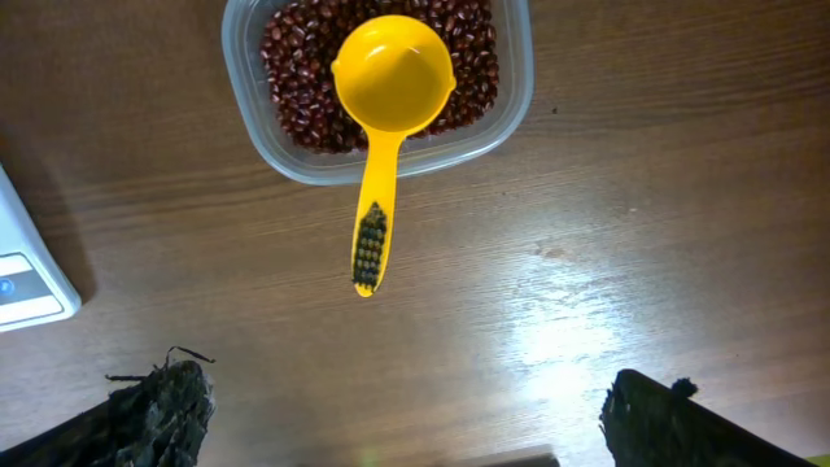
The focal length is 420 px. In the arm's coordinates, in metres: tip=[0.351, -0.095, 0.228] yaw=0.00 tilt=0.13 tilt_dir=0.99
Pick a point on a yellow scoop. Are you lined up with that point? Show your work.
Yellow scoop: at (388, 78)
Going straight down, the gripper lands at: (394, 210)
Offset right in the picture ≈ -0.002 m
Offset up in the picture ≈ 0.072 m
Picture right, in the arm's axes = (cos(yaw), sin(yaw)) = (cos(0.00), sin(0.00)) = (1.000, 0.000)
Picture up, in the arm's axes = (-sin(yaw), cos(yaw)) = (0.000, 1.000)
Move = offset right × picture right + offset up × picture up = -0.002 × (1.000, 0.000) + 0.072 × (0.000, 1.000) = (-0.002, 0.072) m
Target = tip + move = (0.351, -0.095) + (-0.002, 0.072) = (0.349, -0.023) m
Distance to move = √((-0.002)² + 0.072²) = 0.072 m
Lined up (within 0.02 m)? 0.072 ≥ 0.02, so no
